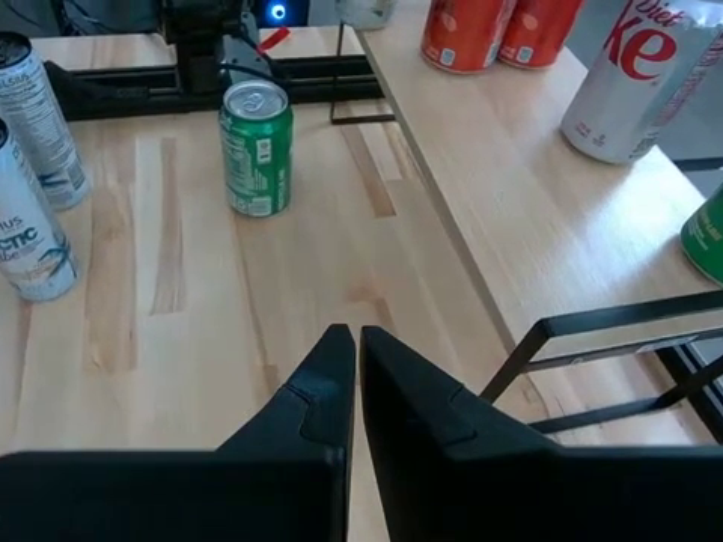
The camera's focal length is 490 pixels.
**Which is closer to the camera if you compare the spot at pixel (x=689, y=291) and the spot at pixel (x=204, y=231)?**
The spot at pixel (x=689, y=291)

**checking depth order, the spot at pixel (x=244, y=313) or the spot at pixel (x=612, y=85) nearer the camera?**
The spot at pixel (x=612, y=85)

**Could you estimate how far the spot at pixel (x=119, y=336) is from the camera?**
0.393 metres

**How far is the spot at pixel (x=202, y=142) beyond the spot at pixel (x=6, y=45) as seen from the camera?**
0.193 metres

